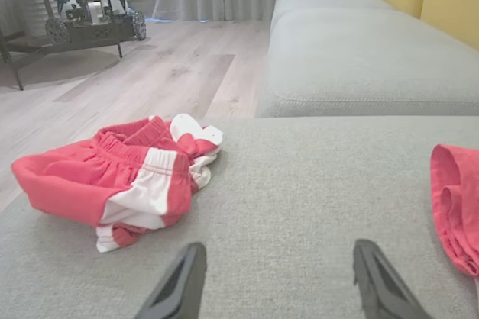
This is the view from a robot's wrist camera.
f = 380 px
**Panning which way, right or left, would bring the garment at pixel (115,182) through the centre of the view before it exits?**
left

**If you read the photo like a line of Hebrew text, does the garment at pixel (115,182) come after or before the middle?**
after

